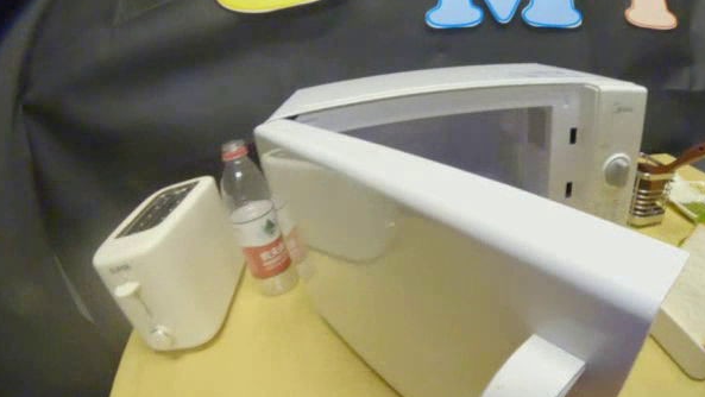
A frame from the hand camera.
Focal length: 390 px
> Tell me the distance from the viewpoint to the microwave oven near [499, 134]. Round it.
54 cm.
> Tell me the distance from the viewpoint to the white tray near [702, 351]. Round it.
21 cm.
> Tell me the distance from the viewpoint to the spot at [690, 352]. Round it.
23 cm.
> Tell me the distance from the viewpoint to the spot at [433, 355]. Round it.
20 cm.
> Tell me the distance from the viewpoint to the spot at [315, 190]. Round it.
25 cm.
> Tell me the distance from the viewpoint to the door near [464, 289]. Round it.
14 cm.
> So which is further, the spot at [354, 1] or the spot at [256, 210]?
The spot at [354, 1].
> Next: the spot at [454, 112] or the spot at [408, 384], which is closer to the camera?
The spot at [408, 384].
